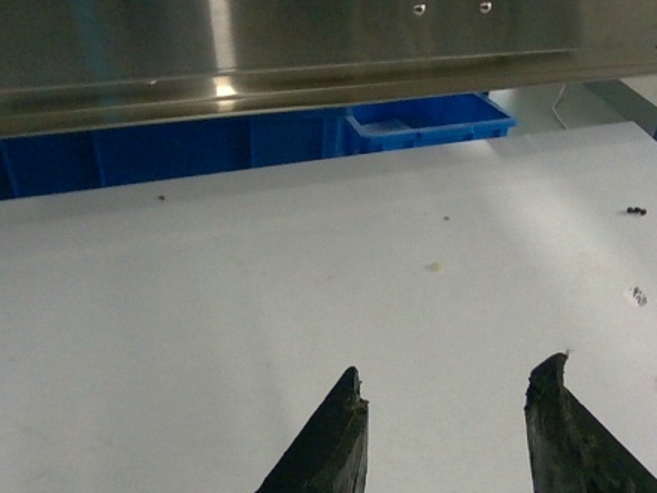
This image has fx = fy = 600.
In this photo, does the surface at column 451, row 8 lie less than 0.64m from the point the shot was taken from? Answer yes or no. Yes.
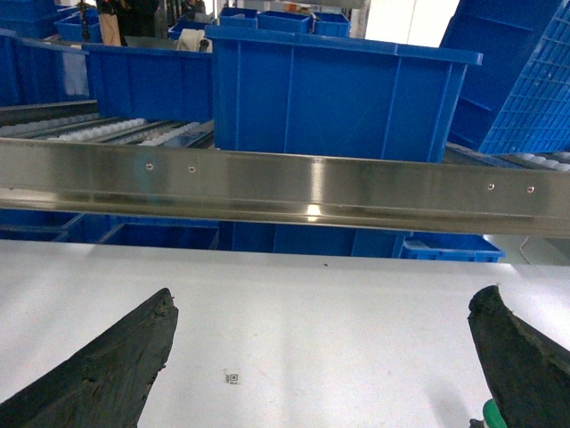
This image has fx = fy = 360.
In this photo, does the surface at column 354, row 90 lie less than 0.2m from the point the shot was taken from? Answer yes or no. No.
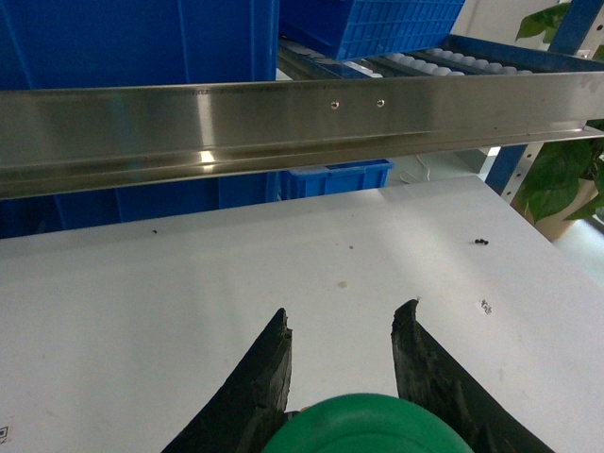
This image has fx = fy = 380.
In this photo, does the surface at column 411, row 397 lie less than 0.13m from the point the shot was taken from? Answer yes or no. Yes.
